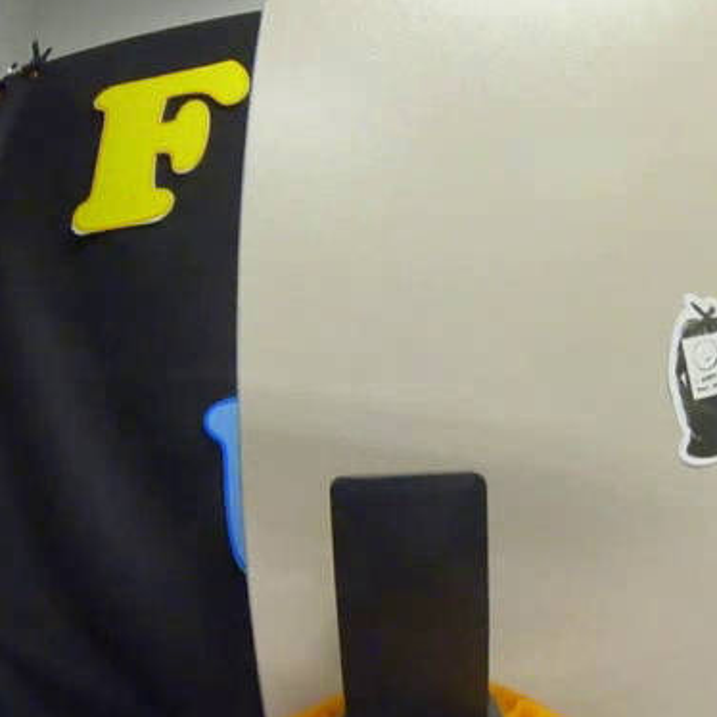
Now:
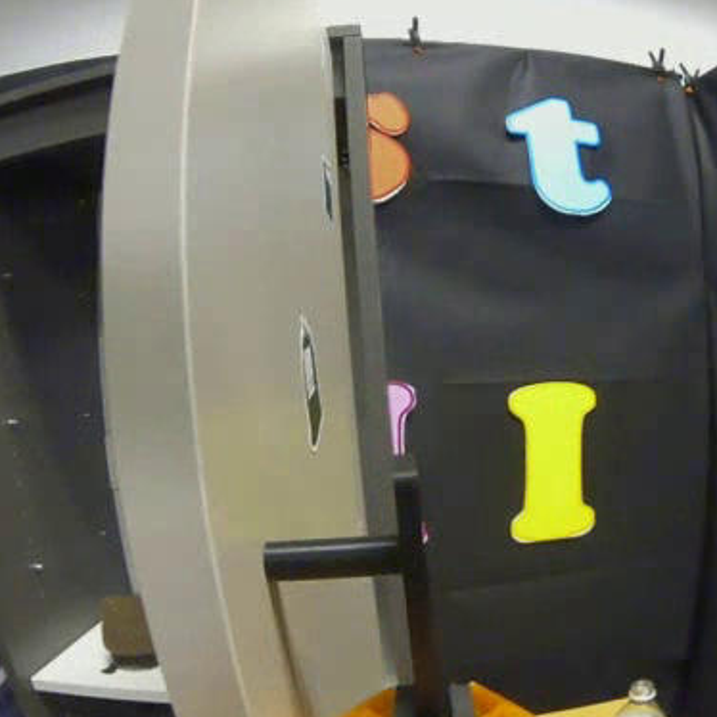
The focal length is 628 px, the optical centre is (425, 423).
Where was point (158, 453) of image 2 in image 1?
moved
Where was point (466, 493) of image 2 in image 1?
out of view
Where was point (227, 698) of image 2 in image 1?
moved
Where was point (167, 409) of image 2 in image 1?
moved
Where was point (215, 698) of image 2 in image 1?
moved
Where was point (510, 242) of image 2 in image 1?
out of view
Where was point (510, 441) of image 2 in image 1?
out of view
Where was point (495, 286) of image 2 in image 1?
out of view
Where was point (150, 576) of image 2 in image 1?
moved
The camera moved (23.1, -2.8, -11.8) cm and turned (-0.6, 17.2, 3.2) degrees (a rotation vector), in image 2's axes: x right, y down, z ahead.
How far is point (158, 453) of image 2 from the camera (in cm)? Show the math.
Same point in image 1: it moved, so can't triangulate
Depth by eye ≈ 9.9 cm
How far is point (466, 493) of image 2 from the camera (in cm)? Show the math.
Same point in image 1: out of view, so can't triangulate
Depth by eye ≈ 89.9 cm
